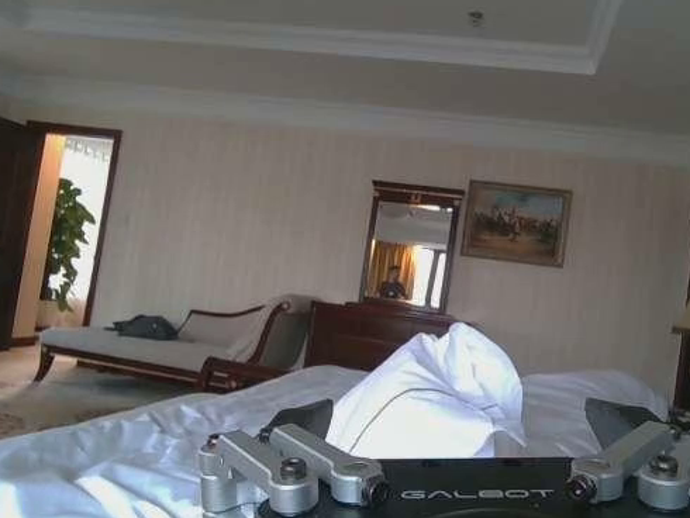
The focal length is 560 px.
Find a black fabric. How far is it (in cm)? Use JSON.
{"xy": [141, 325], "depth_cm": 420.7}
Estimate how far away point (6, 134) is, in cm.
464.3
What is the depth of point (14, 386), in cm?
362.6
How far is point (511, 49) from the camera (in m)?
3.293
